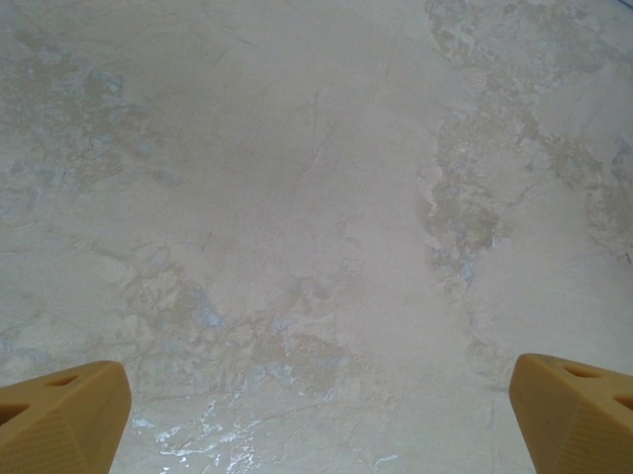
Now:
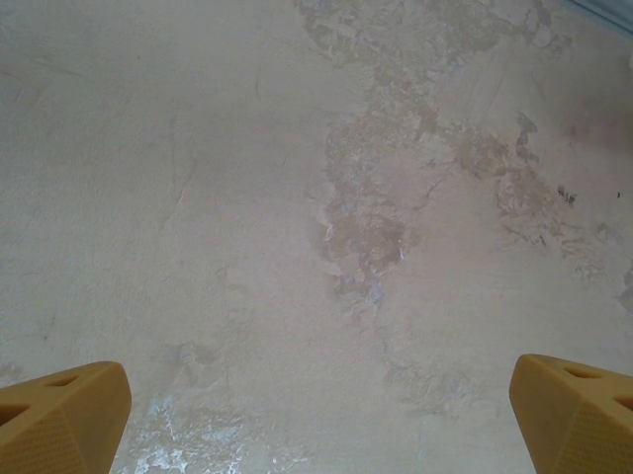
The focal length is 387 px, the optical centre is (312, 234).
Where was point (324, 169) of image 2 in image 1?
[435, 154]
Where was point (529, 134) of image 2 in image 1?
[625, 157]
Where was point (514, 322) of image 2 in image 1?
[592, 328]
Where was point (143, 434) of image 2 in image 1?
[264, 344]
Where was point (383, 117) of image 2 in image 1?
[490, 118]
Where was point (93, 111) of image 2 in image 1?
[259, 74]
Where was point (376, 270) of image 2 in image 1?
[469, 251]
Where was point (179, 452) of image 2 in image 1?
[290, 368]
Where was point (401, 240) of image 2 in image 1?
[494, 229]
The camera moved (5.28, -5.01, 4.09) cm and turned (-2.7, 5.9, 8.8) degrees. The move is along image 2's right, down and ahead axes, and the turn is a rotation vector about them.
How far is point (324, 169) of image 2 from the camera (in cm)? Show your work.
Same point in image 1: (435, 154)
Lens distortion: small
Without the rotation = (435, 154) rotated by (2.7, -5.9, -8.8) degrees = (379, 122)
Disparity in x = 379 - 324 = 55 px
Pixels from centre = 379 - 312 = 67 px
Depth = (focal length · move right - pixels from centre · move ahead) / disparity = (387 · 5.28 - 67 · 4.09) / 55 = (2043.36 - 274.03) / 55 = 1769.33 / 55 = 32.2 cm
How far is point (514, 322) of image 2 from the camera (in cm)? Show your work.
Same point in image 1: (592, 328)
Lens distortion: small
Without the rotation = (592, 328) rotated by (2.7, -5.9, -8.8) degrees = (542, 266)
Disparity in y = 266 - 322 = -56 px
Pixels from centre = 266 - 234 = 32 px
Depth = (focal length · move down - pixels from centre · move ahead) / disparity = (387 · (-5.01) - 32 · 4.09) / (-56) = (-1938.87 - 130.88) / (-56) = -2069.75 / (-56) = 37.0 cm
